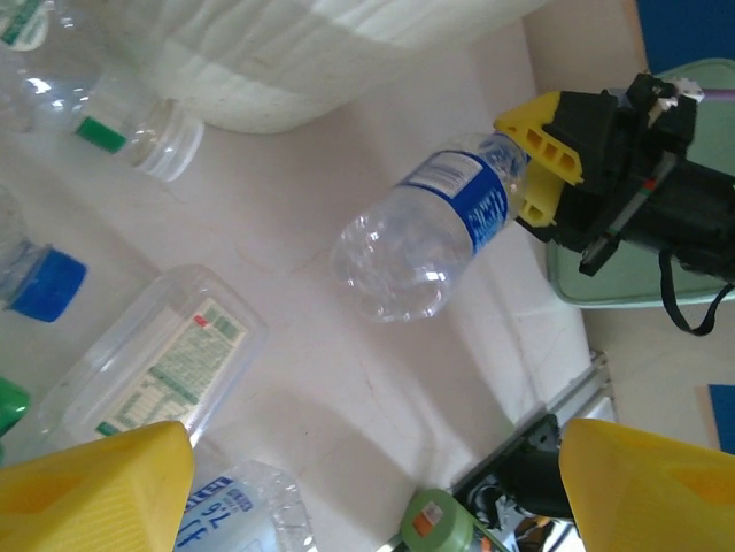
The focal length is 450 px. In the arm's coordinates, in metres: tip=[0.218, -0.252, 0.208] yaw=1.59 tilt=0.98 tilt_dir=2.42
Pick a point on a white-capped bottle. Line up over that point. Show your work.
White-capped bottle: pixel (139, 129)
Where the gripper would land: (149, 411)
Error right in the image ≈ -0.012 m
Error up in the image ≈ 0.130 m
Image right, in the arm's axes = (cos(yaw), sin(yaw)) = (cos(1.59), sin(1.59)) = (-0.019, 1.000)
Image up, in the arm's axes = (-sin(yaw), cos(yaw)) = (-1.000, -0.019)
Move = error right * image right + error up * image up = -0.012 * (-0.019, 1.000) + 0.130 * (-1.000, -0.019) = (-0.130, -0.014) m
Target = tip + move = (0.218, -0.252) + (-0.130, -0.014) = (0.088, -0.266) m
Distance to move = sqrt((-0.130)^2 + (-0.014)^2) = 0.131 m
Lined up to begin with (within 0.02 m)? 0.131 >= 0.02, so no
